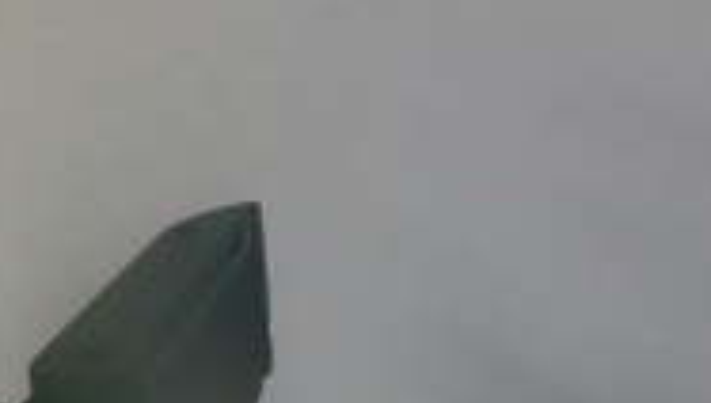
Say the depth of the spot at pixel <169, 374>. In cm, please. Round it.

7 cm.

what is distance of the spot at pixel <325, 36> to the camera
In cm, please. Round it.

21 cm.

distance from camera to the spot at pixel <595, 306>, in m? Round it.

0.15 m.

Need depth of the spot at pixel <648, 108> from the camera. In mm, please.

171 mm.

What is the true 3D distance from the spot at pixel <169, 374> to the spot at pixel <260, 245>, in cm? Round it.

3 cm.

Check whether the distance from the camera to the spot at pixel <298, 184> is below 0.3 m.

Yes.

